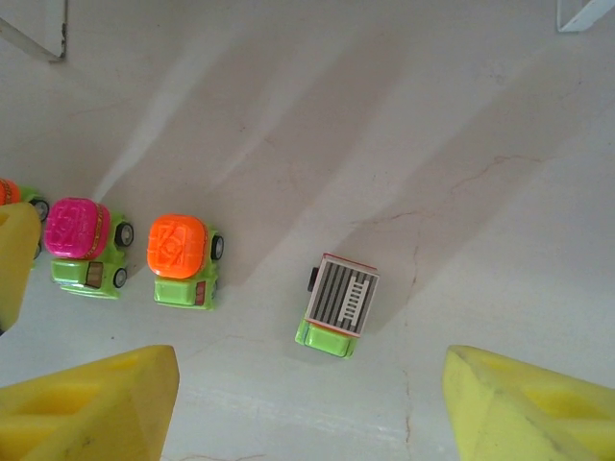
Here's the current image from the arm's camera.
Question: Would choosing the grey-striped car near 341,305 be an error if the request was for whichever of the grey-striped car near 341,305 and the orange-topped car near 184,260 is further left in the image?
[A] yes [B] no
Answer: A

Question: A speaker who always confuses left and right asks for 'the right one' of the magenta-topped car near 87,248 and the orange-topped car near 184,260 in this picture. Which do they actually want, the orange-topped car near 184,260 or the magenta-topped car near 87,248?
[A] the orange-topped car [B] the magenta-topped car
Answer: B

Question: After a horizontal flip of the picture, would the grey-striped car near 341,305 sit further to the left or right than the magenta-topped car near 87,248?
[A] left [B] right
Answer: A

